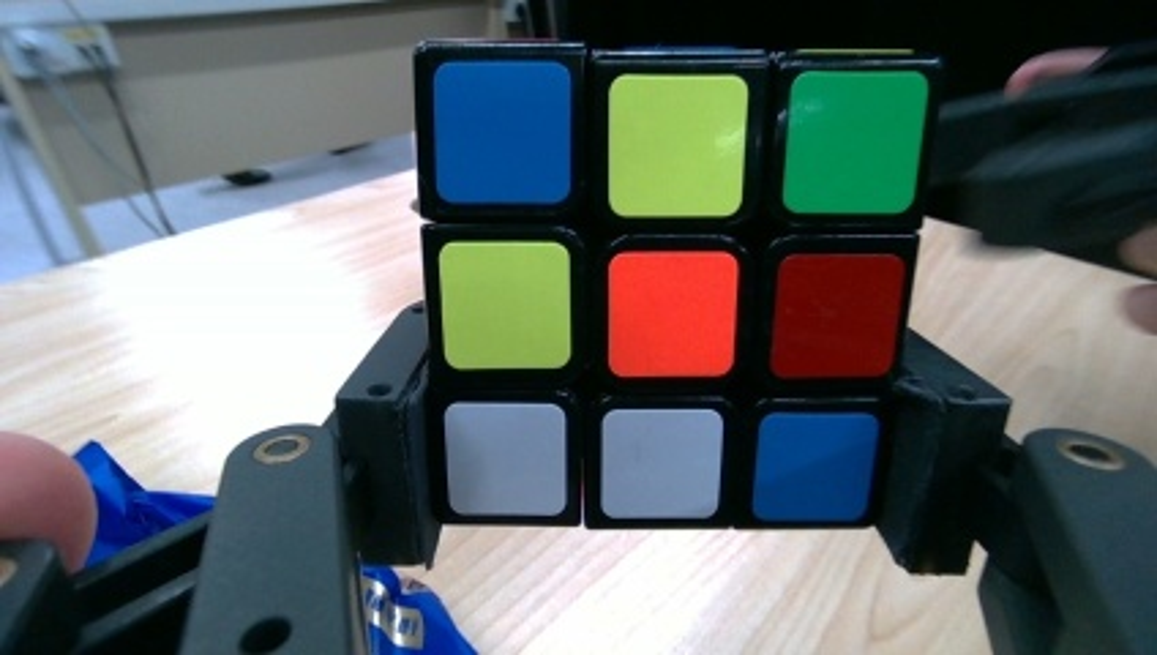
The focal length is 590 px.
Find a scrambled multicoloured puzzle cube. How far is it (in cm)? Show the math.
Pixel: (672, 189)
Endpoints: (428, 281), (911, 290)
Size in pixels = sqrt((911 - 428)^2 + (290 - 281)^2) = 483 px
True size ≈ 5.9 cm
Distance = focal length * true size / size in pixels = 590 * 5.9 / 483 = 7.2 cm
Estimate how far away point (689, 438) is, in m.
0.075
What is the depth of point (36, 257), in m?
1.565
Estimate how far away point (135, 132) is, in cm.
127.7
